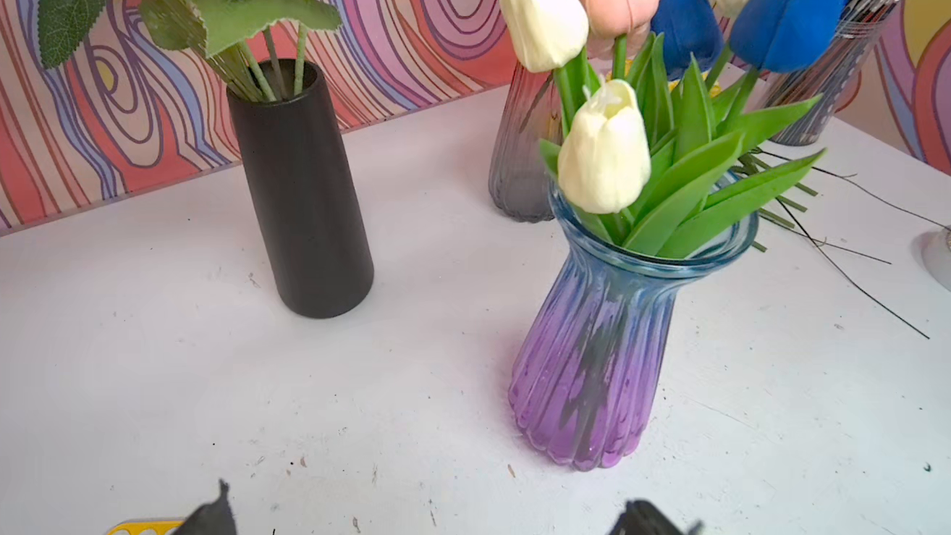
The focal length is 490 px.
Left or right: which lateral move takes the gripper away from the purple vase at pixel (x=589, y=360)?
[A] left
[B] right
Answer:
A
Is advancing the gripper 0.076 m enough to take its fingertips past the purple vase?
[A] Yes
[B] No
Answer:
B
